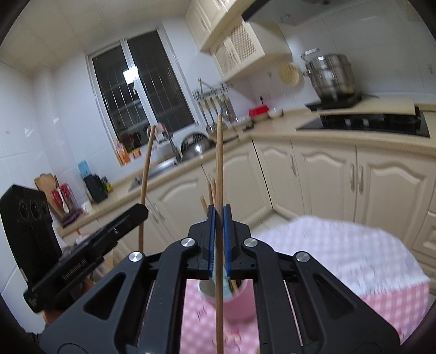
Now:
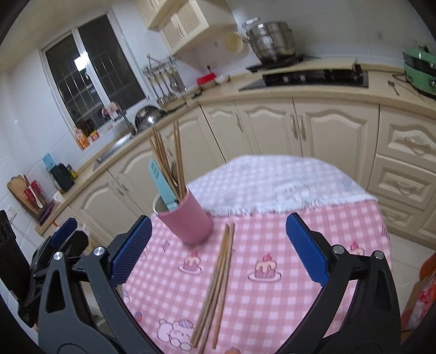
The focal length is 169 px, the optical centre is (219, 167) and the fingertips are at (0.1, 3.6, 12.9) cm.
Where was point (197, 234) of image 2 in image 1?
[243, 314]
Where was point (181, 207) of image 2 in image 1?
[235, 298]
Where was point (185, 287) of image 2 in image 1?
out of view
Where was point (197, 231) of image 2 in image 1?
[245, 312]
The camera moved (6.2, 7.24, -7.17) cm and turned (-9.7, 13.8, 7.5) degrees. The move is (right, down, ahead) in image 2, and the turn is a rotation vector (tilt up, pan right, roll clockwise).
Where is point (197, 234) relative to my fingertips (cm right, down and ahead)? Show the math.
Match in image 1: (243, 314)
Lens distortion: too large to triangulate
Depth by eye ≈ 31.5 cm
Right of the camera ≈ -4.4 cm
Down from the camera ≈ 13.3 cm
Offset = (right, down, depth) − fingertips = (-4.4, 13.3, 31.5) − (0.1, 3.6, 12.9) = (-4.5, 9.7, 18.6) cm
If I closed now, would that point be between the fingertips? no
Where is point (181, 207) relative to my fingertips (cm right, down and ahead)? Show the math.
Match in image 1: (235, 298)
Lens distortion: too large to triangulate
Depth by eye ≈ 27.8 cm
Right of the camera ≈ -6.5 cm
Down from the camera ≈ 6.9 cm
Offset = (right, down, depth) − fingertips = (-6.5, 6.9, 27.8) − (0.1, 3.6, 12.9) = (-6.6, 3.3, 14.9) cm
If I closed now, would that point be between the fingertips? no
